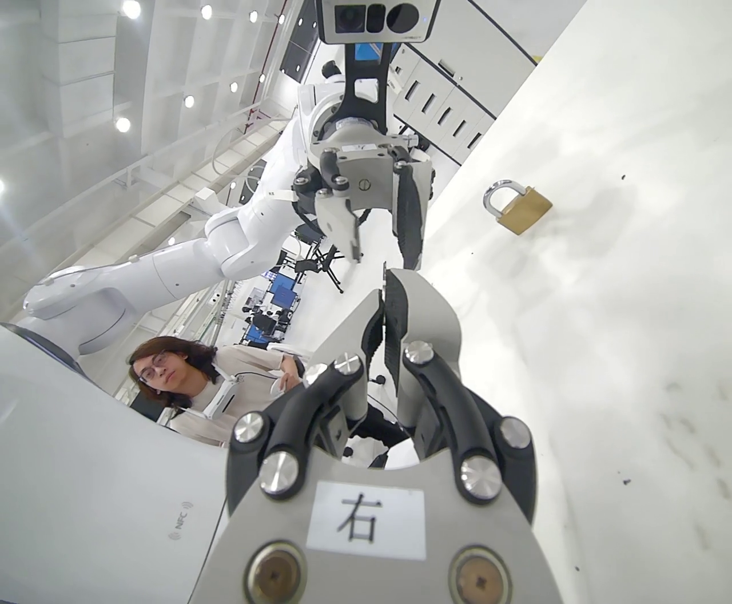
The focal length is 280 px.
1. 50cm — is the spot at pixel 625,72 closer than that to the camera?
yes
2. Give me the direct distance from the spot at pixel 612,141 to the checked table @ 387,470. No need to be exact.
I can't see the checked table here.
